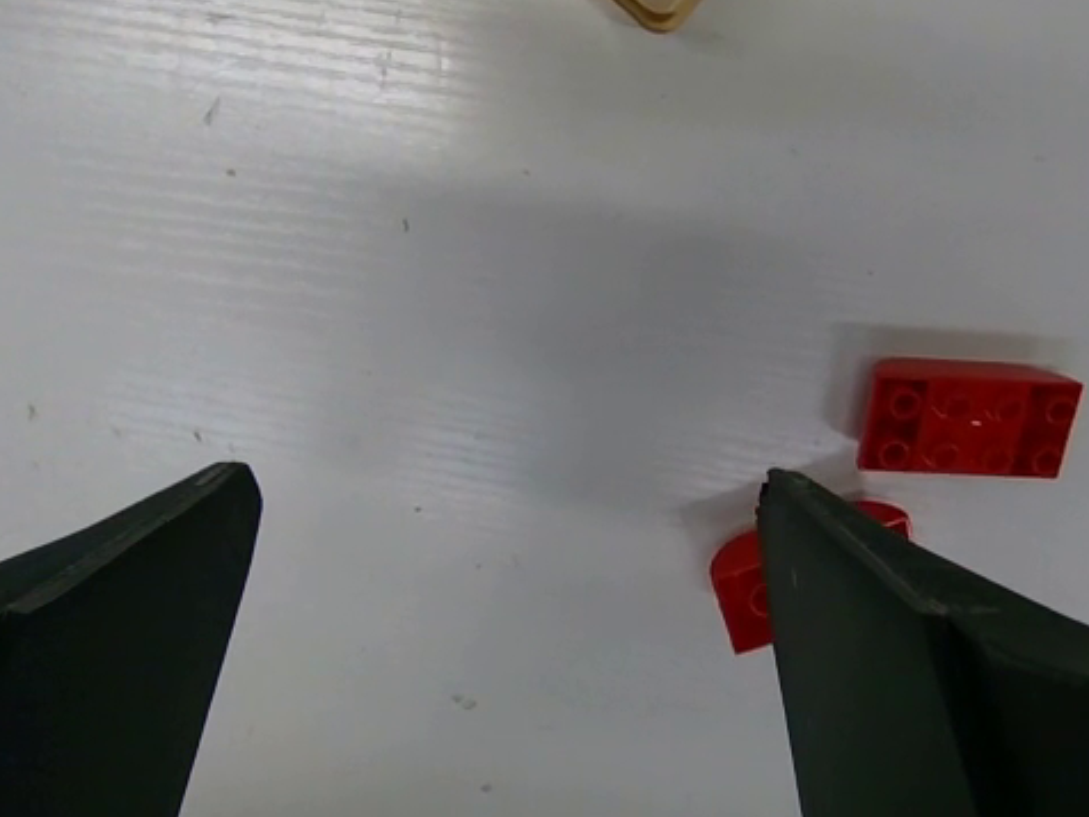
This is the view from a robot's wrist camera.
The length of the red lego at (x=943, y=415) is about 6.1 cm.
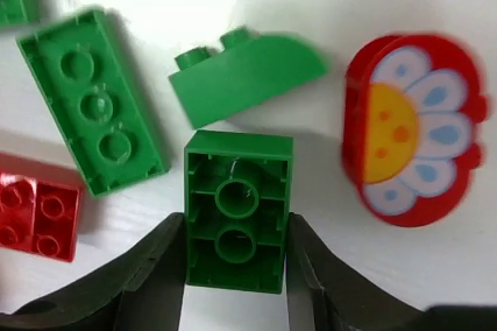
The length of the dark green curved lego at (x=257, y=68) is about 4.3 cm.
